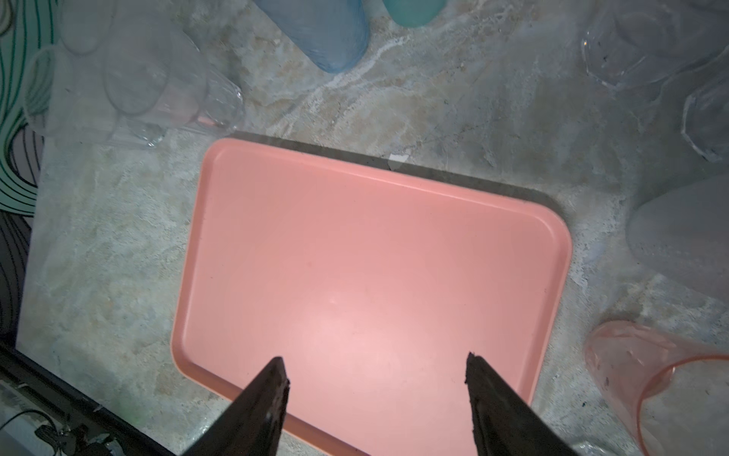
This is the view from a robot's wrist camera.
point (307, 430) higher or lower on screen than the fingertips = lower
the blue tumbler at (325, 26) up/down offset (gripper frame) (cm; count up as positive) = 13
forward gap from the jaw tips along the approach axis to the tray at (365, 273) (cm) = 15
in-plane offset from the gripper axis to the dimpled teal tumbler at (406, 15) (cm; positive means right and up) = [3, 14]
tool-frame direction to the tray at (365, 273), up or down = down
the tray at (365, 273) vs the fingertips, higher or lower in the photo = higher
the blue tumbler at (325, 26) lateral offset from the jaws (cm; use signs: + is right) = -4
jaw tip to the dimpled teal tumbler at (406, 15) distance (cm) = 27
